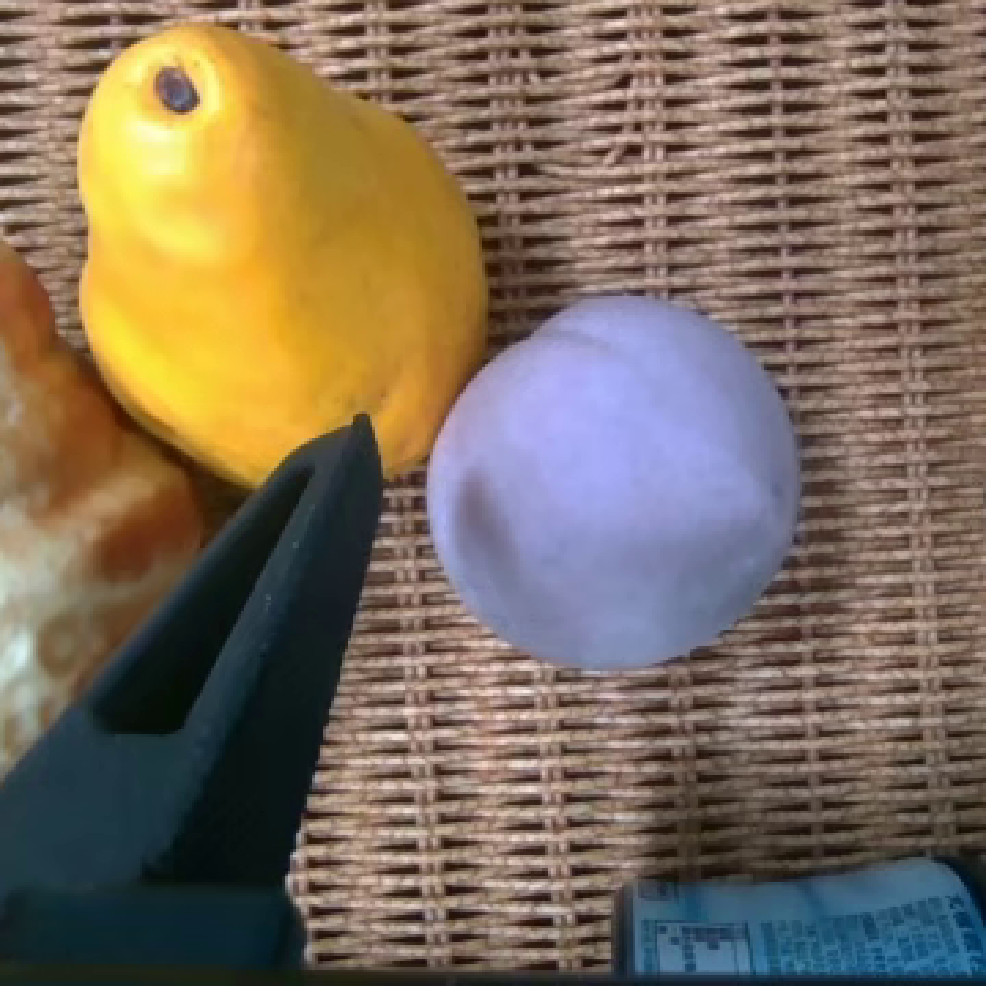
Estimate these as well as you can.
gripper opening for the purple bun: 0.066 m.
